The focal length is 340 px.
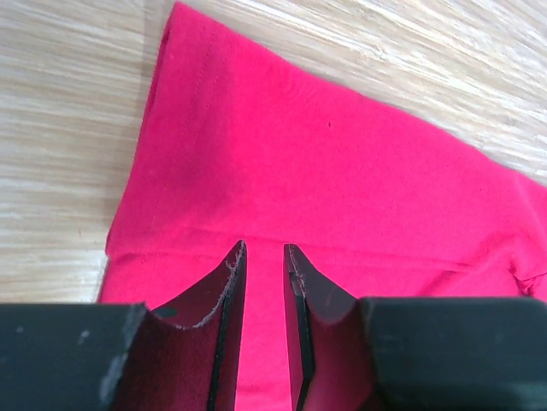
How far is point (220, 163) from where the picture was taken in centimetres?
17.4

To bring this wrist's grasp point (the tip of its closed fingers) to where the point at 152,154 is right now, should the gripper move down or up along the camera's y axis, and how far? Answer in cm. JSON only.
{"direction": "up", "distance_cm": 4.3}

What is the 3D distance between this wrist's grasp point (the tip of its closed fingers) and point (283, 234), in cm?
5.8

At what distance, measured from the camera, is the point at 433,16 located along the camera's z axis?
20.6 centimetres

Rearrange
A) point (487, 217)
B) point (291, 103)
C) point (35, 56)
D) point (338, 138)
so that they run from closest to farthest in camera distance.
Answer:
point (35, 56), point (291, 103), point (338, 138), point (487, 217)

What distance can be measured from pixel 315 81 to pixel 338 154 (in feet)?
0.153

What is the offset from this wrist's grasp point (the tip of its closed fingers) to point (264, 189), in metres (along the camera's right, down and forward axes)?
(-0.002, -0.028, 0.042)

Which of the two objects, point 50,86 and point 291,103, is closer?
point 50,86

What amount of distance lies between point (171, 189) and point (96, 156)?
0.118 ft

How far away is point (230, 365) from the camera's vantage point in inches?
3.24

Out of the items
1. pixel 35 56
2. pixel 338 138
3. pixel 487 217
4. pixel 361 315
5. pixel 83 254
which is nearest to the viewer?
pixel 361 315

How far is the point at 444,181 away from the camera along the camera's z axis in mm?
256

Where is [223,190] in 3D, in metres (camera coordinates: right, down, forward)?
(-0.027, -0.009, 0.179)

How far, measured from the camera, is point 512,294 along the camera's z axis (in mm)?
347

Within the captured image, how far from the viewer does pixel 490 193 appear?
284mm

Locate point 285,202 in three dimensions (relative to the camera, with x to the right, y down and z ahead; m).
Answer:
(0.006, -0.003, 0.200)

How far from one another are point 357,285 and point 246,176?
126 mm

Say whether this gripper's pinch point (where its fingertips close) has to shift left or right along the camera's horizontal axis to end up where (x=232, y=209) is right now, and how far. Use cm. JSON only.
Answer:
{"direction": "left", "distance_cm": 1.9}

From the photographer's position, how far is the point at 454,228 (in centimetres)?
27.8

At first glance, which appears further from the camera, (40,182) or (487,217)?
(487,217)

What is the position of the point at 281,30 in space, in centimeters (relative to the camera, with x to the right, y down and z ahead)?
(0.4, -8.9, 16.7)

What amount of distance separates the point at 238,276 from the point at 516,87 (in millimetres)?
282

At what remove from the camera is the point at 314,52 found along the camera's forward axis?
7.04 inches

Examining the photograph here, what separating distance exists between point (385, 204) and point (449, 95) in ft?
0.288

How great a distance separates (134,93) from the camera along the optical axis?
0.481ft

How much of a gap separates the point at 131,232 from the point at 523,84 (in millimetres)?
309

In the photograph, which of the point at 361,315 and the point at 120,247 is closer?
the point at 361,315
